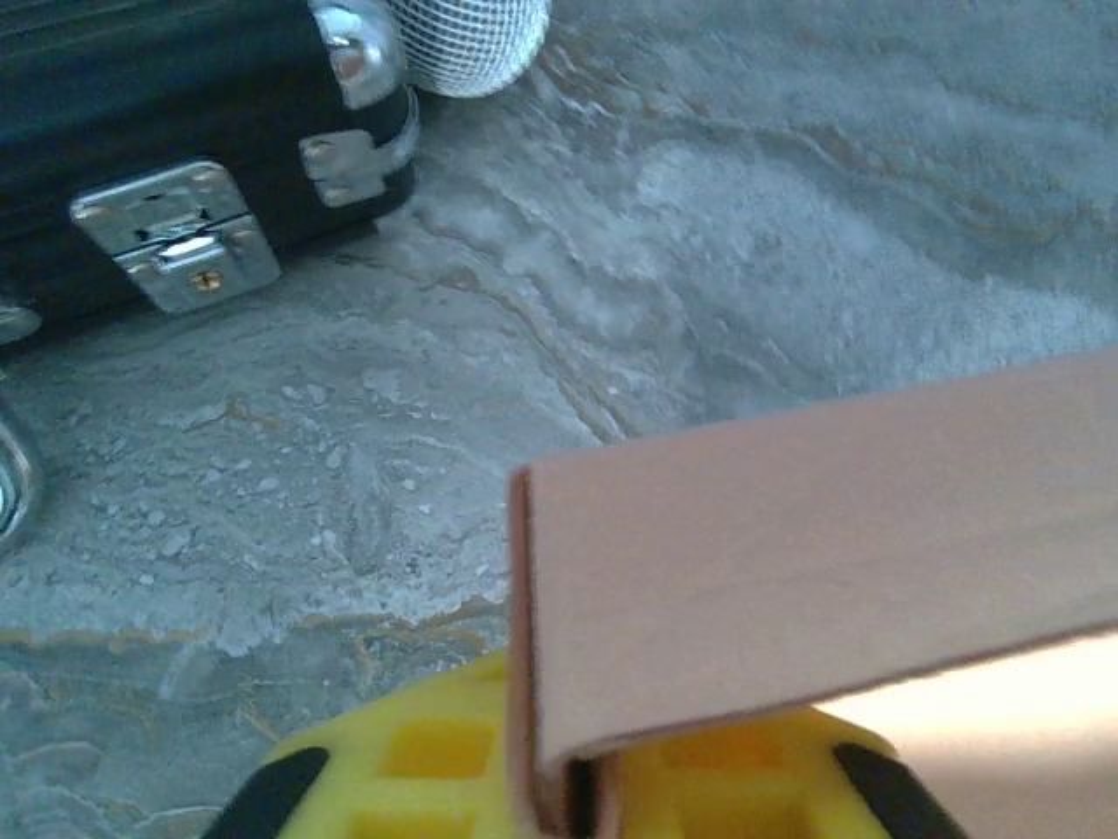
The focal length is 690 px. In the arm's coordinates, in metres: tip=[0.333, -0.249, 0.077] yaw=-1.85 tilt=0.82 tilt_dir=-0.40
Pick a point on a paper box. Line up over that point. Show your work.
Paper box: pixel (786, 560)
Spot straight below the gripper: (577, 678)
Gap right in the image: about 0.016 m
Gap up in the image: about 0.010 m
Image right, in the arm's axes = (cos(yaw), sin(yaw)) = (cos(-1.85), sin(-1.85)) = (-0.276, -0.961)
Image up, in the arm's axes = (-sin(yaw), cos(yaw)) = (0.961, -0.276)
Move = gap right * image right + gap up * image up = 0.016 * (-0.276, -0.961) + 0.010 * (0.961, -0.276) = (0.005, -0.018) m
Target = tip + move = (0.333, -0.249) + (0.005, -0.018) = (0.338, -0.267) m
Length of the move = sqrt(0.005^2 + (-0.018)^2) = 0.019 m
Lined up to begin with (within 0.02 m)? 0.019 < 0.02, so yes
